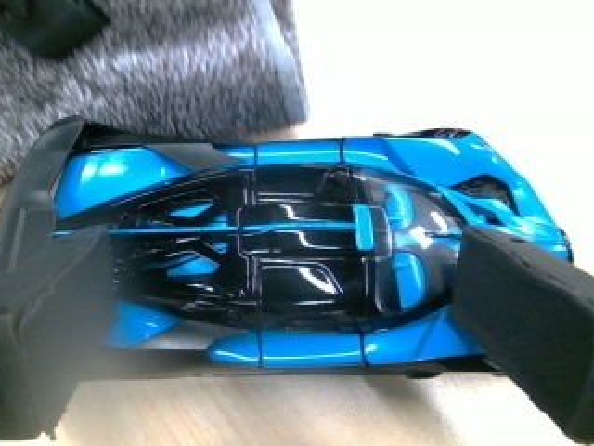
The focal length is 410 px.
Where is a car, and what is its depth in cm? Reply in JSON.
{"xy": [286, 238], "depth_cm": 9.4}
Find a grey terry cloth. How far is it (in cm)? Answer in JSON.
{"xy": [188, 69], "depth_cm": 11.6}
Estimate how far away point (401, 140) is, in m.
0.11
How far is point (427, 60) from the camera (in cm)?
15.6
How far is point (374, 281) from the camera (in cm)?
9.5
